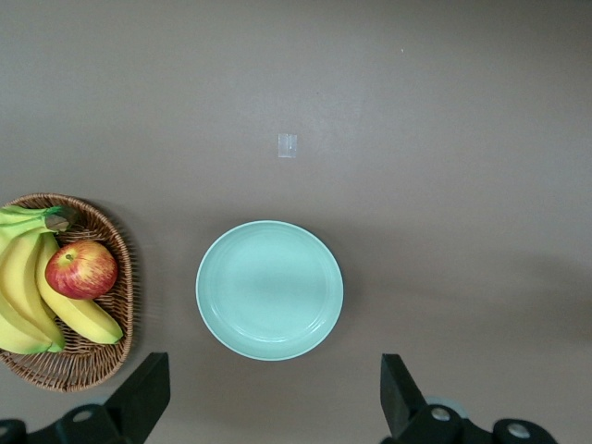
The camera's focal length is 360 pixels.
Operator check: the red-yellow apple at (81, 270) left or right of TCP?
left
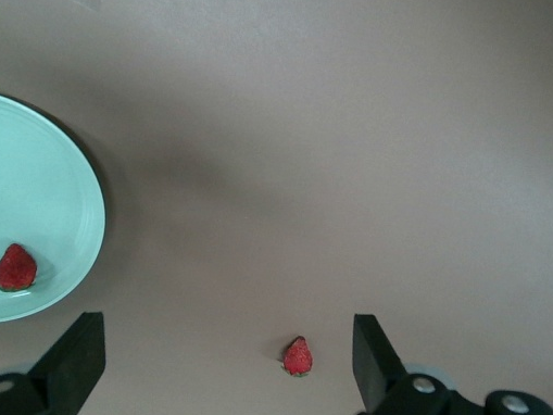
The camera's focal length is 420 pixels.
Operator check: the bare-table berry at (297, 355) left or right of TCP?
right
